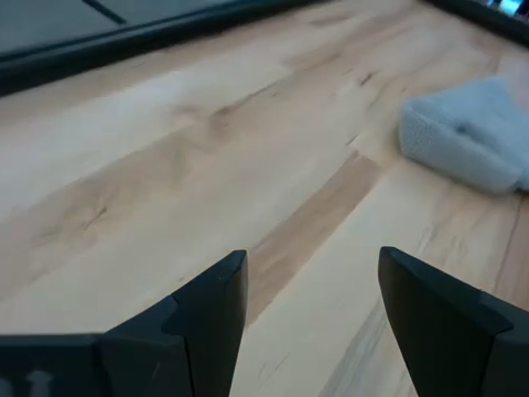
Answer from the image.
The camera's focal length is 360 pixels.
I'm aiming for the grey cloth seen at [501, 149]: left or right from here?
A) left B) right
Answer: B
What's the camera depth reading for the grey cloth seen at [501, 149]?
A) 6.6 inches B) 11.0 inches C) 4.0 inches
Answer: B
